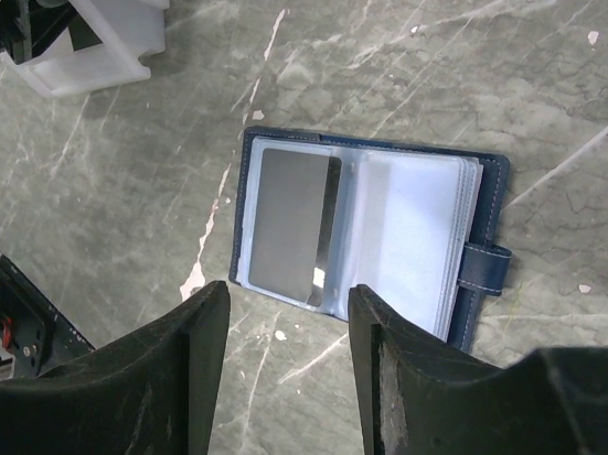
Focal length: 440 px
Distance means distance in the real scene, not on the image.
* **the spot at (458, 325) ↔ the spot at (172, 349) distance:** 16.4 centimeters
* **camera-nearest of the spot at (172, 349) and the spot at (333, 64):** The spot at (172, 349)
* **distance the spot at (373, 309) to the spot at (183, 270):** 23.7 centimeters
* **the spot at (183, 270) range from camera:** 32.3 centimeters
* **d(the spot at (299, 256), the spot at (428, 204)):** 8.1 centimeters
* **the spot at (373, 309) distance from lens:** 11.3 centimeters
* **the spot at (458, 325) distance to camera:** 21.4 centimeters
